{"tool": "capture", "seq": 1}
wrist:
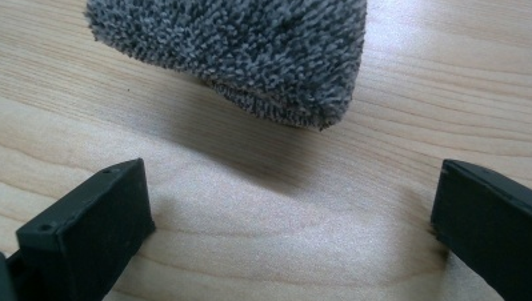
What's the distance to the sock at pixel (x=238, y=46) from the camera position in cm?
About 7.0 centimetres

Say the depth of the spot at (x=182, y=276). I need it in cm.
About 8.8 centimetres

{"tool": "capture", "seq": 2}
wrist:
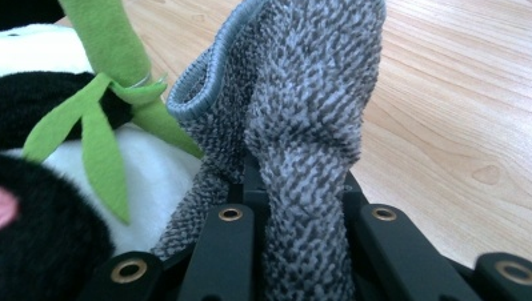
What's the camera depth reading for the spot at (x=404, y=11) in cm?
About 25.8 centimetres

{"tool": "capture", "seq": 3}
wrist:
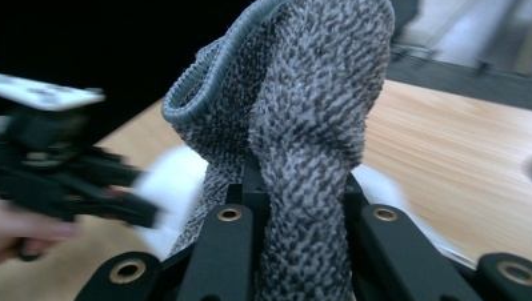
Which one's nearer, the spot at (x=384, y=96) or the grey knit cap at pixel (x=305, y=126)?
The grey knit cap at pixel (x=305, y=126)

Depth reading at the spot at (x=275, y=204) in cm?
About 7.3 centimetres

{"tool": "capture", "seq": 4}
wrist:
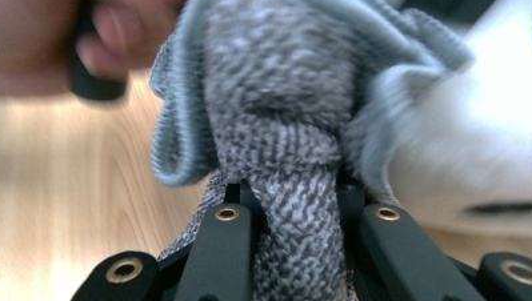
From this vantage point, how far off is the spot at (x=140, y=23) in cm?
About 10.1 centimetres

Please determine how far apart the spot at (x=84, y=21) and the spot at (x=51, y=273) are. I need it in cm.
About 15.4 centimetres

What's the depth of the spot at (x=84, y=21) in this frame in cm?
About 10.3 centimetres

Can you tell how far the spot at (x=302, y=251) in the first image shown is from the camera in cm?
About 9.2 centimetres

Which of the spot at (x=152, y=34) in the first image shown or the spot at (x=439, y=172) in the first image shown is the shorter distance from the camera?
The spot at (x=152, y=34) in the first image shown

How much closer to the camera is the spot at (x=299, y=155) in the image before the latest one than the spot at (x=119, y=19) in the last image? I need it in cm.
2.5 centimetres

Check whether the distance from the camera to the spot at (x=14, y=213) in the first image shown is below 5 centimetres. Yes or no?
No

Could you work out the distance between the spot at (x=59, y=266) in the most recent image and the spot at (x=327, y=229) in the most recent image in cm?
About 18.5 centimetres

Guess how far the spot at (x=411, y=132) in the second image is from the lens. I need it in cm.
About 19.1 centimetres

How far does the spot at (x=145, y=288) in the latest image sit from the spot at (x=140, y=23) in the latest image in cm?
About 8.8 centimetres

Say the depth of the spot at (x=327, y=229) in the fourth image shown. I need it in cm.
About 6.9 centimetres

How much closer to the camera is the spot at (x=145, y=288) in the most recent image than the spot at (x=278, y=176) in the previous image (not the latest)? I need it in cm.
2.1 centimetres

